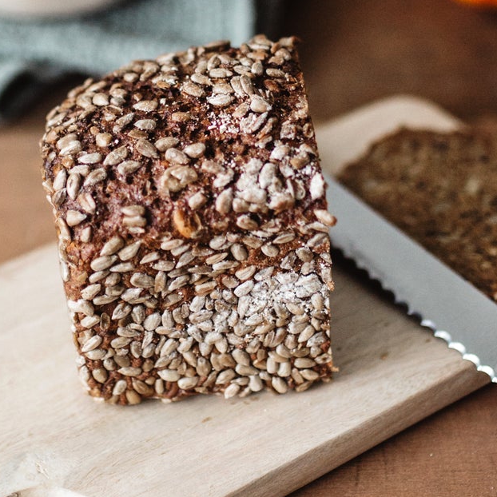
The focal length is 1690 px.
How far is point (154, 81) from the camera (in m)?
0.690
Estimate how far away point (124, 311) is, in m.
0.677
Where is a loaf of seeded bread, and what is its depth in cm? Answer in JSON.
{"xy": [194, 225], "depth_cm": 66.1}
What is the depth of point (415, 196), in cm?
77.1
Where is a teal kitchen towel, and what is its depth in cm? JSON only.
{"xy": [83, 44], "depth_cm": 88.8}
